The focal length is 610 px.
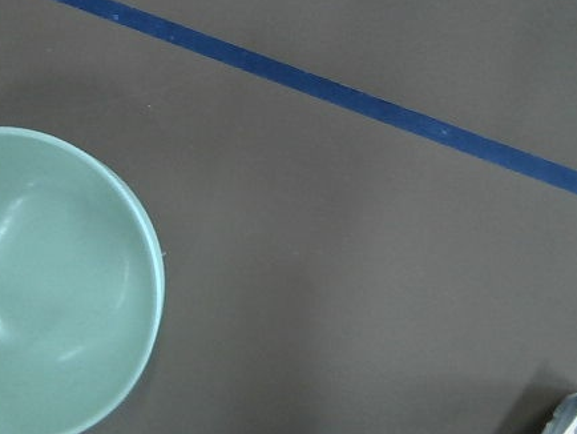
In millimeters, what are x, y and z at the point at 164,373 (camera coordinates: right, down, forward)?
(-62, 78, 313)

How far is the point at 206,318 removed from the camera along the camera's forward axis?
0.308 metres

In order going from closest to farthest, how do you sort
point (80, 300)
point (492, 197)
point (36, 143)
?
1. point (36, 143)
2. point (492, 197)
3. point (80, 300)

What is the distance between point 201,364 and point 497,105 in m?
0.189

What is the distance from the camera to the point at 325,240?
298 mm

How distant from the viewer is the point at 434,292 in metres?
0.295

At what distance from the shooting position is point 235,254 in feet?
0.995

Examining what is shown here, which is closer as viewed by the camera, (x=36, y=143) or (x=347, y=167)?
(x=36, y=143)

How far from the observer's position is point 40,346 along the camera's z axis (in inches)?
12.19

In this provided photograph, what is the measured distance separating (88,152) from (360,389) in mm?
178

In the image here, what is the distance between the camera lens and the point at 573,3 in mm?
276

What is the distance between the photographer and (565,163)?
284 mm

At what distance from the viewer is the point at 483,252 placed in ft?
0.956

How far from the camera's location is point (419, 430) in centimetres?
30.3

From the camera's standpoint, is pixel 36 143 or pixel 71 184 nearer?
pixel 36 143

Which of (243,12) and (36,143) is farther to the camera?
(243,12)

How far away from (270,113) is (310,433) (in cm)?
15.7

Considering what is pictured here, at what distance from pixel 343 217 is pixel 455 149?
61 millimetres

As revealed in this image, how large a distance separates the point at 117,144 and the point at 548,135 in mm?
206

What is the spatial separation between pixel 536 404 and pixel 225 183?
18.0 cm

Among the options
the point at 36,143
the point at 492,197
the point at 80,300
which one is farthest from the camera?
the point at 80,300

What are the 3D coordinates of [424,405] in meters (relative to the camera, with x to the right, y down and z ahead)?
(0.065, 0.090, 0.301)

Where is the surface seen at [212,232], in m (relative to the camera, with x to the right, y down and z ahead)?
(-0.038, 0.007, 0.303)
